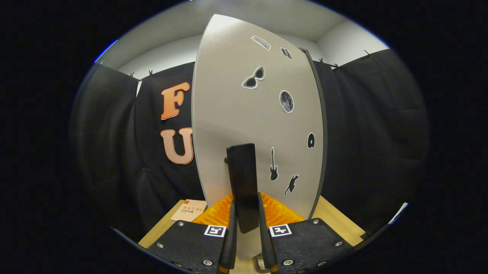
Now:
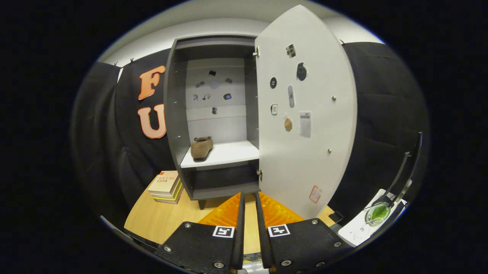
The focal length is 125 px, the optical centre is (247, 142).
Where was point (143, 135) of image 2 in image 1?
[167, 159]
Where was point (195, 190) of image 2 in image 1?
hidden
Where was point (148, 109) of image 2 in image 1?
[172, 131]
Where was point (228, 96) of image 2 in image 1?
hidden
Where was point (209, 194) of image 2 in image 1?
hidden
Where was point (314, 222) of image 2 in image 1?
on the gripper
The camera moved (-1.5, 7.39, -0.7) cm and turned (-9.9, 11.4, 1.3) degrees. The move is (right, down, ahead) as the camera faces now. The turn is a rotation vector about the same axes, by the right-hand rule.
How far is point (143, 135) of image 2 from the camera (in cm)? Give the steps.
Match in image 1: (167, 159)
Lens distortion: too large to triangulate
Depth by eye ≈ 66.5 cm
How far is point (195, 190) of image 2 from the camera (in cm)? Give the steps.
Match in image 1: hidden, so can't triangulate
Depth by eye ≈ 51.0 cm
